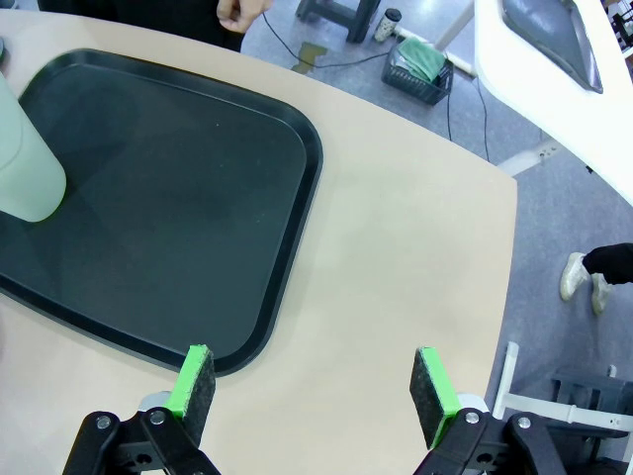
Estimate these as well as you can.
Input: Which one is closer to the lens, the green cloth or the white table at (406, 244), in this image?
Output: That would be the white table.
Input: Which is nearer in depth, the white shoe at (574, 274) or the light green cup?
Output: The light green cup is nearer the lens.
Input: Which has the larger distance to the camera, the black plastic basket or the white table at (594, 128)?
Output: The more distant is the black plastic basket.
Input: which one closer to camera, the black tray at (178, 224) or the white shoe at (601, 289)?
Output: The black tray is closer.
